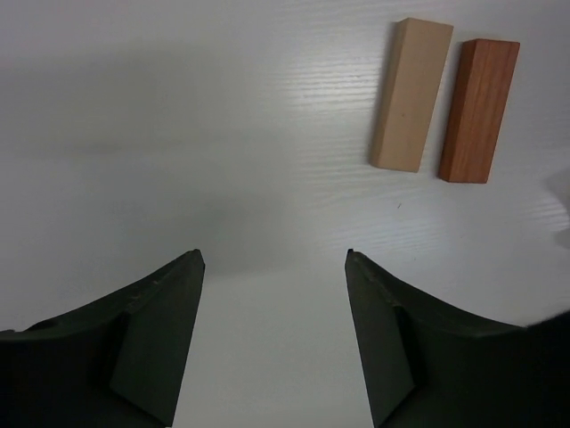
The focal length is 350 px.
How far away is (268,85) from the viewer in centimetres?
21.5

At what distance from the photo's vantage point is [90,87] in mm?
205

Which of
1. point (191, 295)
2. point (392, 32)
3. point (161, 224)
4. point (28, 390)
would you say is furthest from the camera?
point (161, 224)

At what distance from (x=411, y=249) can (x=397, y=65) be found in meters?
0.131

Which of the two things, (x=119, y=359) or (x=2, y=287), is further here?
(x=2, y=287)

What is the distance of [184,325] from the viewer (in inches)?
4.85

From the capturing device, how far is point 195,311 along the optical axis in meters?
0.139

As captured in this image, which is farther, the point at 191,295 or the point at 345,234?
the point at 345,234

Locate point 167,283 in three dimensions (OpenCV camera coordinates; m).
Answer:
(-0.037, 0.021, 0.107)

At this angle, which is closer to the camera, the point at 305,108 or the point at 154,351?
the point at 154,351

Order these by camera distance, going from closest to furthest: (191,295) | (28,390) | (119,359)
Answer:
(28,390)
(119,359)
(191,295)

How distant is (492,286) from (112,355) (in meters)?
0.294

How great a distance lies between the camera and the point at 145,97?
0.210 m

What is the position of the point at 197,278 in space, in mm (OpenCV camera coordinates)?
(-37, 26, 141)

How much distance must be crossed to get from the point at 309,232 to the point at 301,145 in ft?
0.203

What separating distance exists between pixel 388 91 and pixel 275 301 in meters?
0.168

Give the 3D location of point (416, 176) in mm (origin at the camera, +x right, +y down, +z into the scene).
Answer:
(90, -26, 245)

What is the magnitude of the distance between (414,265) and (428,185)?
6.4 centimetres

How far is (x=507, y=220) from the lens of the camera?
0.866 ft

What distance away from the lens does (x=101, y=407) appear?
7.1 cm

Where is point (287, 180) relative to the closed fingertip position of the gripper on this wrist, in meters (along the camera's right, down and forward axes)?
(0.006, -0.041, 0.087)

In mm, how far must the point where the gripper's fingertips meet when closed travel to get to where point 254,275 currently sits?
113

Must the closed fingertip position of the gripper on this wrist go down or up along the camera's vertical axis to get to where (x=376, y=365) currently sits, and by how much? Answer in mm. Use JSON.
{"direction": "down", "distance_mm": 25}

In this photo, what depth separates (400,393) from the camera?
0.079 metres

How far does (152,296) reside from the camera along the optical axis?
95 millimetres

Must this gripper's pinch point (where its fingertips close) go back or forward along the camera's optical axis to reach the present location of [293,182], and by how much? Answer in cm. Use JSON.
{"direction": "forward", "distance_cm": 8.8}

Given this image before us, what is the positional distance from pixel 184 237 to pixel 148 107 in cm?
8.8
